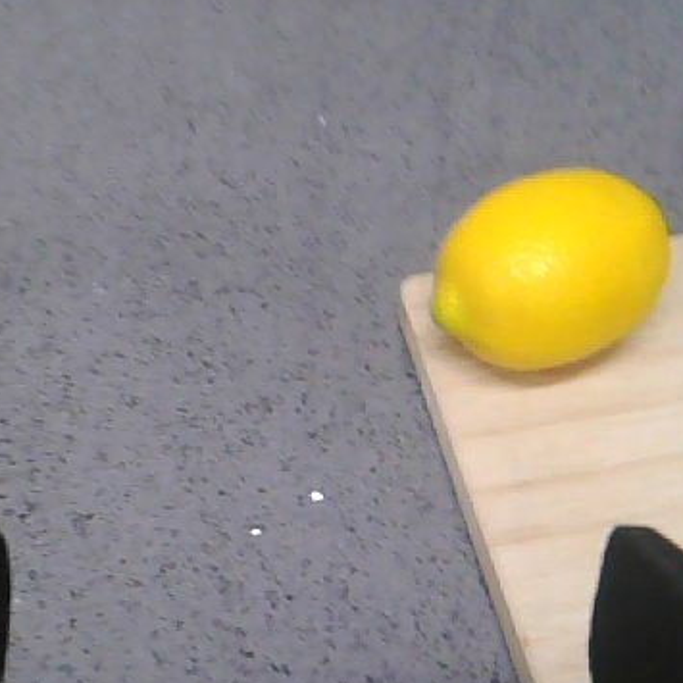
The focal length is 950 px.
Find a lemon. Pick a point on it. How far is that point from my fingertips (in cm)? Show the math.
Where the fingertips would meet: pixel (305, 585), depth: about 11.6 cm
Lemon: pixel (553, 266), depth: about 29.7 cm
Ahead = object depth - fingertip depth = 29.7 - 11.6 = 18.1 cm
Right of the fingertips: about 7.7 cm
Down from the fingertips: about -4.8 cm
Distance = sqrt(ahead^2 + right^2 + down^2) = sqrt(18.1^2 + 7.7^2 + (-4.8)^2) = 20.2 cm
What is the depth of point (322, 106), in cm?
47.4
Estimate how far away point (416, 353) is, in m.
0.35
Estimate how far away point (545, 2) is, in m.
0.53
